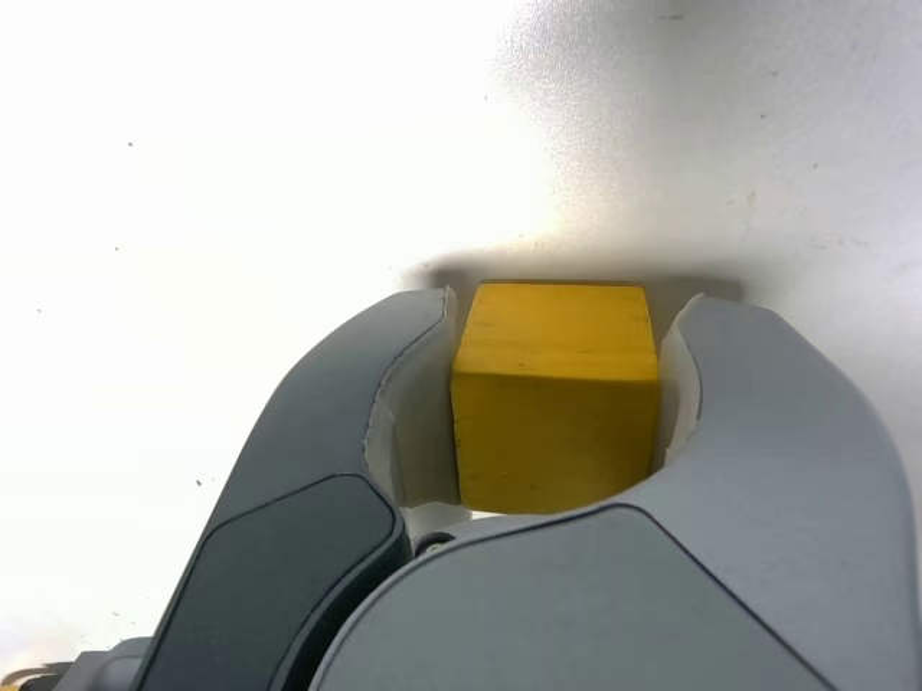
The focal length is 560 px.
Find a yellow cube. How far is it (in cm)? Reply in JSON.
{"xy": [555, 387], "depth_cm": 10.8}
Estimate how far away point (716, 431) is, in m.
0.071
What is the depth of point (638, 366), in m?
0.108
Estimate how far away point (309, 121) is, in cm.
13.3
